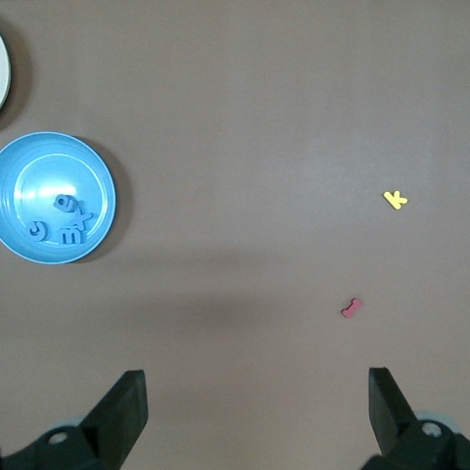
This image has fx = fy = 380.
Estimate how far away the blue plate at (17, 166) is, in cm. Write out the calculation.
Real size ≈ 19.9 cm
Edge pixels: (49, 131), (49, 263)
Apparent size = 263 - 131 = 132 px
Distance from the camera = focal length × real size / apparent size = 380 × 19.9 / 132 = 57.3 cm
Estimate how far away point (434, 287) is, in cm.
60.1
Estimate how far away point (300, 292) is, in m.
0.601
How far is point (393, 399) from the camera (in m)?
0.122
